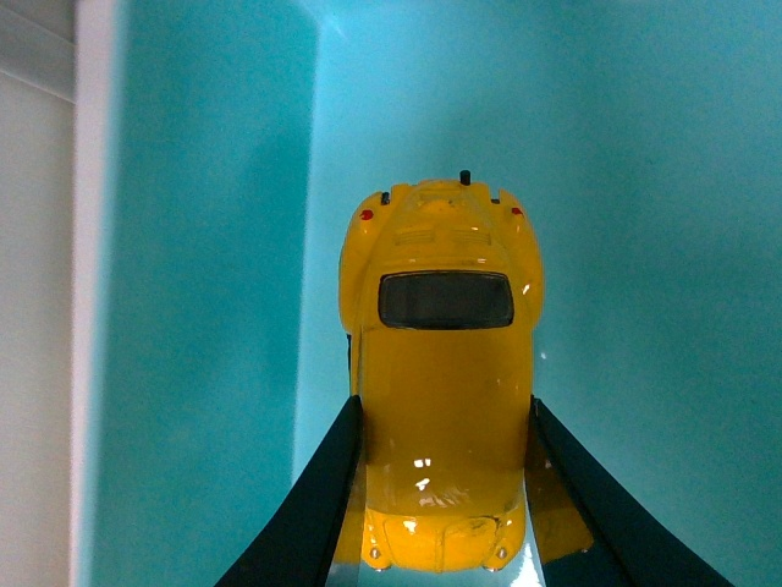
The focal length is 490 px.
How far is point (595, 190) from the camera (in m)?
0.190
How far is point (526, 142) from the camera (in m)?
0.200
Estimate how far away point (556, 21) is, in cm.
19.7
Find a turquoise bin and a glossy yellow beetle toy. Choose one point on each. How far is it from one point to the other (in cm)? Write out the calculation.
Turquoise bin: at (626, 115), depth: about 18.8 cm
Glossy yellow beetle toy: at (441, 268), depth: about 9.2 cm
Difference in the image plane: about 10.5 cm
Depth difference = 18.8 - 9.2 = 9.6 cm
Total distance = sqrt(difference in the image plane^2 + depth difference^2) = sqrt(10.5^2 + 9.6^2) = 14.2 cm
